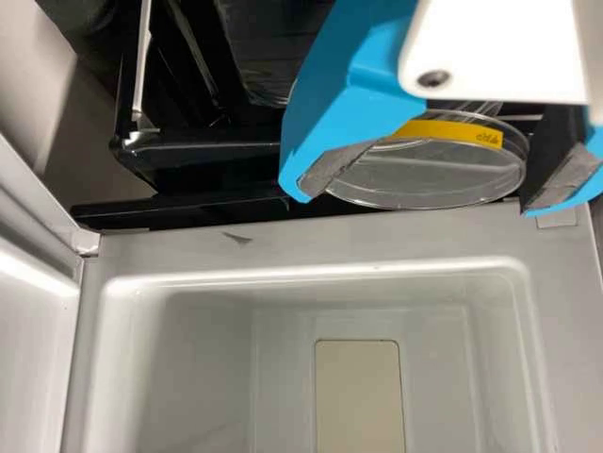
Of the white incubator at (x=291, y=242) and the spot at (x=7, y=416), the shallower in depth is the spot at (x=7, y=416).
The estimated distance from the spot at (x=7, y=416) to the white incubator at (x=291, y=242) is 15.8 cm.
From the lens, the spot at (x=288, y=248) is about 25.7 cm away.
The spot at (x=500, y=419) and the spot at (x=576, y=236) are 19.7 cm apart.
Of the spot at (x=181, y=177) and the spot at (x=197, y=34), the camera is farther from the spot at (x=197, y=34).
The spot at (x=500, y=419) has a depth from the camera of 34.6 cm.
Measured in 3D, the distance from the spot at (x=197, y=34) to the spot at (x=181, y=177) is 17.0 cm.
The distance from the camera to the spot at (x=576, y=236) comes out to 22.0 cm.
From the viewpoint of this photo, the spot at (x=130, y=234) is 28.1 cm away.
